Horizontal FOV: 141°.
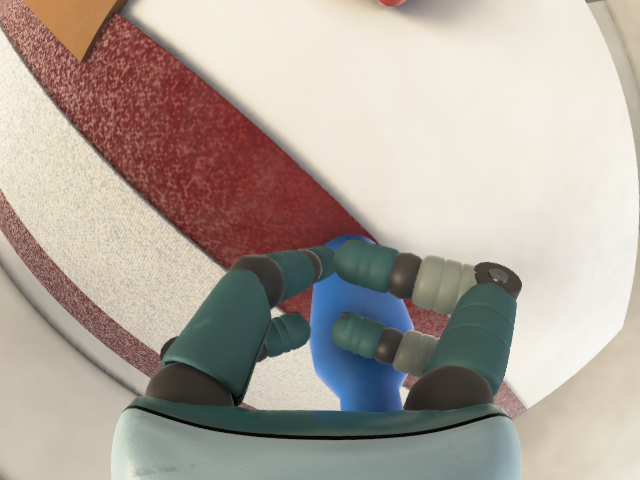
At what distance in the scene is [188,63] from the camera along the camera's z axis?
160 millimetres

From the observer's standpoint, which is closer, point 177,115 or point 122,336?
point 177,115

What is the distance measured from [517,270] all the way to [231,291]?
1.070 ft

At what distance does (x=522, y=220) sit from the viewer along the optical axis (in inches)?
8.75

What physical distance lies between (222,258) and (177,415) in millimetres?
218

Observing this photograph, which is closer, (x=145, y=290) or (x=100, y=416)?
(x=145, y=290)

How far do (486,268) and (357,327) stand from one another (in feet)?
0.185

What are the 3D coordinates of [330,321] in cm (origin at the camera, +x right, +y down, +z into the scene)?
(0.6, 4.5, 13.9)

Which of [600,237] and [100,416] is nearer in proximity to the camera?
[600,237]

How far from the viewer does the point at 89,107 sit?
0.159 m

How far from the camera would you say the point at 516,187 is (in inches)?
8.11

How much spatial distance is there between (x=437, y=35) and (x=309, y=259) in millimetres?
205

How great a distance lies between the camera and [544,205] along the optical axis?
0.699 ft

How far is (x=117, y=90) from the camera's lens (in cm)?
15.6

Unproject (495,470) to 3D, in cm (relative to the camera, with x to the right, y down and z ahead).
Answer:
(2.5, 3.2, 2.0)

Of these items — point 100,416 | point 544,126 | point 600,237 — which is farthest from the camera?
point 100,416

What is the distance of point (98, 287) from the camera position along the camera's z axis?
0.836ft

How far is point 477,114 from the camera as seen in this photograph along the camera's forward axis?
178mm

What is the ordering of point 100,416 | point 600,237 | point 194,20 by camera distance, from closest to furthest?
1. point 194,20
2. point 600,237
3. point 100,416

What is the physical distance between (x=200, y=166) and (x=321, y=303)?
146 mm

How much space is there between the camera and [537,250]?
24.0 centimetres

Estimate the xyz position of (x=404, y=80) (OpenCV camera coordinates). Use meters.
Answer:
(0.066, -0.125, 0.170)

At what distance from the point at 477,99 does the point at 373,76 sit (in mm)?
94
